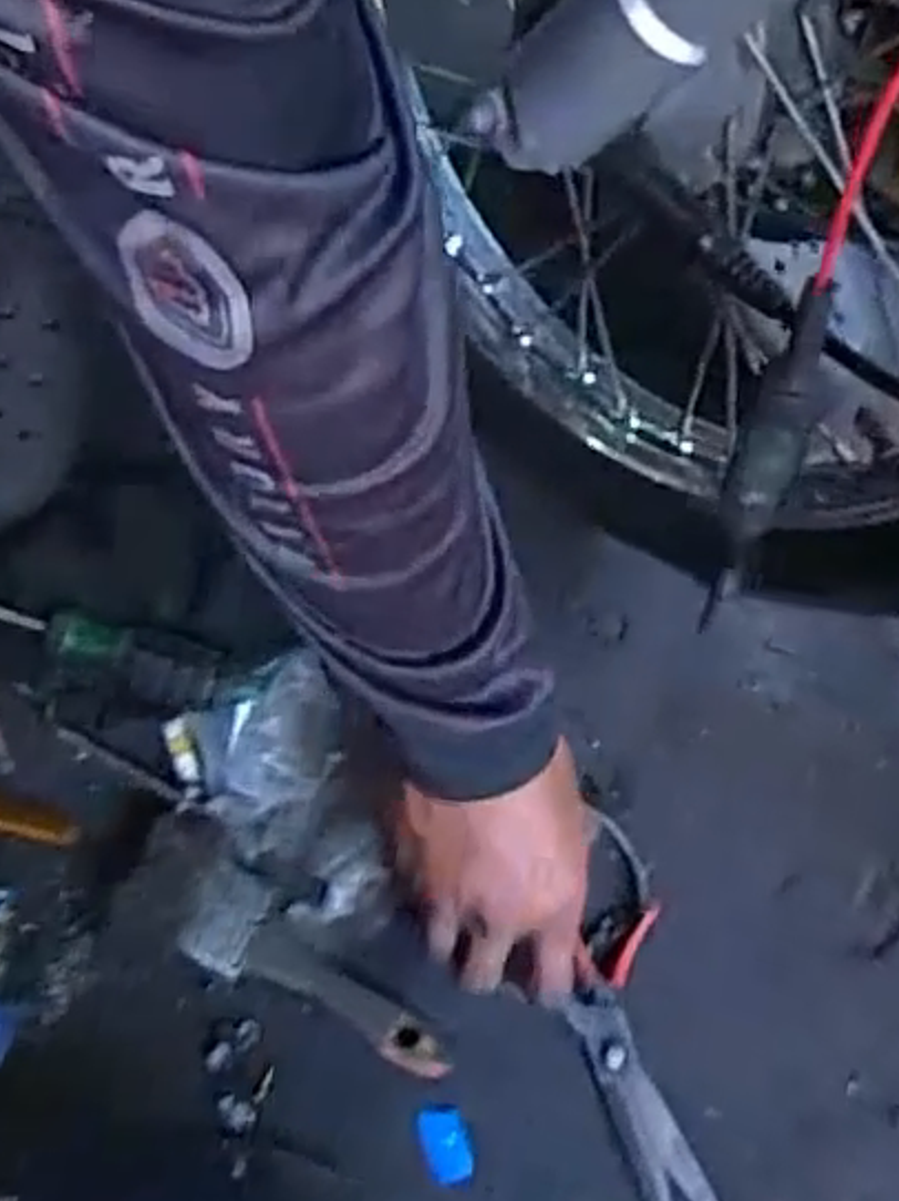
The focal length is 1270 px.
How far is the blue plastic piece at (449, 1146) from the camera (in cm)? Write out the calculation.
Opposite edges: (432, 1106), (459, 1186)
Physical span ≈ 3.6 cm
Apparent span = √((459 − 432)² + (1186 − 1106)²) = 84 px
Distance from the camera = focal length × physical span / apparent span = 1270 × 3.6 / 84 = 54.4 cm
